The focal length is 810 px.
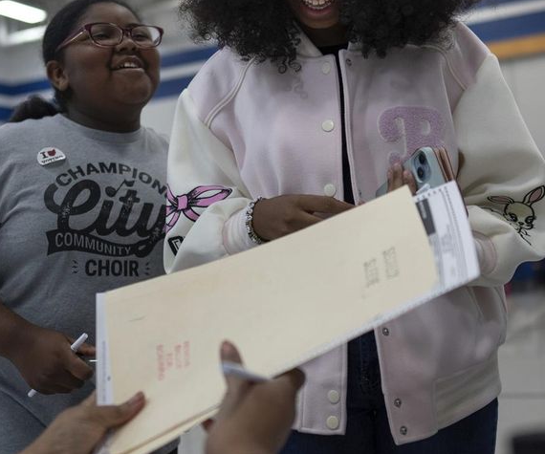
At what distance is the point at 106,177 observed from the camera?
1661 millimetres

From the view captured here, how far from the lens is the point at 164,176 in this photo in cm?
175

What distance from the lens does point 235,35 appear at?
1285 mm

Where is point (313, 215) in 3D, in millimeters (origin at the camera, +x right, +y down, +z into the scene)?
(52, -15, 1044)

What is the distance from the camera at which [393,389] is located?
1.14 metres

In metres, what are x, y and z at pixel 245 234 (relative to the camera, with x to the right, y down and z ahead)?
(-0.04, 0.01, 1.09)

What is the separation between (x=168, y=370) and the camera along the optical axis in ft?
2.90

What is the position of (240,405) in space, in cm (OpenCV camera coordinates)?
(-3, 16, 75)

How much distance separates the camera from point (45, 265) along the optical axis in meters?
1.57

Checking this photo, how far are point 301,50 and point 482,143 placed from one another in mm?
309

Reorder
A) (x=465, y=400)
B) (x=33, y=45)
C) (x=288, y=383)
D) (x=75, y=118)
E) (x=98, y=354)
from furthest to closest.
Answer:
(x=33, y=45) → (x=75, y=118) → (x=465, y=400) → (x=98, y=354) → (x=288, y=383)

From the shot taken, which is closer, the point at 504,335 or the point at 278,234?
the point at 278,234

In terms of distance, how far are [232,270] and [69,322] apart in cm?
73

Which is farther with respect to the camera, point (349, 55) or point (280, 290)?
point (349, 55)

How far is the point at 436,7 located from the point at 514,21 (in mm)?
10755

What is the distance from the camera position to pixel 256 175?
121cm

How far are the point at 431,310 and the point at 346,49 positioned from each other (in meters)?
0.41

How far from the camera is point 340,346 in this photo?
1158mm

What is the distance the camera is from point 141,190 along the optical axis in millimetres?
1685

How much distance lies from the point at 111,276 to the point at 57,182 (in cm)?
22

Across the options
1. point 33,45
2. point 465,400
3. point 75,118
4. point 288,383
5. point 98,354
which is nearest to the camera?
point 288,383

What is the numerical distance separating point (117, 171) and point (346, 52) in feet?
2.13

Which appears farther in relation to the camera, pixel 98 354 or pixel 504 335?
pixel 504 335
